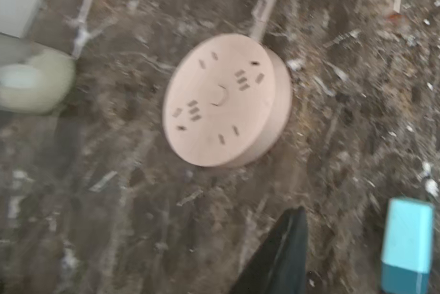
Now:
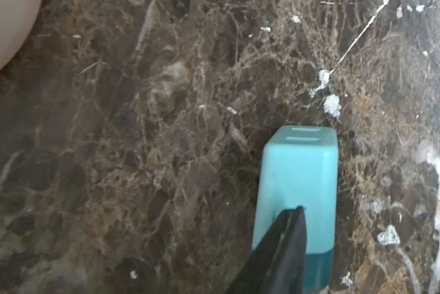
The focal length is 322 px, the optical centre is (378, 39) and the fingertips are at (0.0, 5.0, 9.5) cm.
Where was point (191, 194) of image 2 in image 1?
[346, 234]
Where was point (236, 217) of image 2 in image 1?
[370, 256]
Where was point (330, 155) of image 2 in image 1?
[426, 210]
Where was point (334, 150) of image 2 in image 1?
[429, 208]
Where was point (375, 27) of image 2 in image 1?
out of view
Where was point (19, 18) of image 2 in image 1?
[280, 125]
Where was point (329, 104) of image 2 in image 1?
[430, 187]
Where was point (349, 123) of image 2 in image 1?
out of view
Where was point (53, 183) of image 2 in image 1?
[280, 215]
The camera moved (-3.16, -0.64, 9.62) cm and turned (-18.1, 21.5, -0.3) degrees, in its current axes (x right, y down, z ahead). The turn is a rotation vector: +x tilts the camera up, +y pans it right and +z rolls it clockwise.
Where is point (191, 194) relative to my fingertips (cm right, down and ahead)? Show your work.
Match in image 1: (346, 234)
Lens distortion: small, but non-square pixels can throw off triangulation
Depth by eye ≈ 13.9 cm
Right of the camera ≈ -8.1 cm
Down from the camera ≈ 6.2 cm
Offset = (right, down, depth) − fingertips = (-8.1, 6.2, 13.9) − (0.0, 5.0, 9.5) = (-8.1, 1.2, 4.4) cm
Between the fingers? no
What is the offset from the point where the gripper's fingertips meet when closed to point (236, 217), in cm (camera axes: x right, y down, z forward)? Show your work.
Match in image 1: (370, 256)
Lens distortion: small, but non-square pixels can throw off triangulation
Depth by eye ≈ 14.2 cm
Right of the camera ≈ -6.3 cm
Down from the camera ≈ 7.3 cm
Offset = (right, down, depth) − fingertips = (-6.3, 7.3, 14.2) − (0.0, 5.0, 9.5) = (-6.3, 2.3, 4.7) cm
Between the fingers? no
